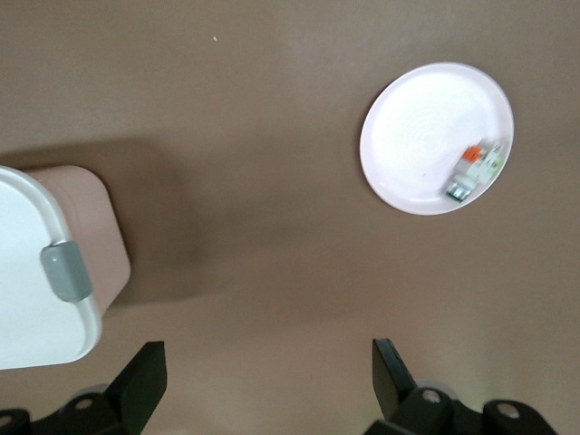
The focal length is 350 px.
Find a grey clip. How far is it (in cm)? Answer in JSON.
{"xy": [65, 272], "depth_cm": 35.9}
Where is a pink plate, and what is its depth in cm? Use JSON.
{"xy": [425, 119], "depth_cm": 43.8}
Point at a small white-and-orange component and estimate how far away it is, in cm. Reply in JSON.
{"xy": [473, 169], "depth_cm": 42.2}
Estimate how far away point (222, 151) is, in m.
0.47
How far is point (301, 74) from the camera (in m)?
0.43
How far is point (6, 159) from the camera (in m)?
0.49
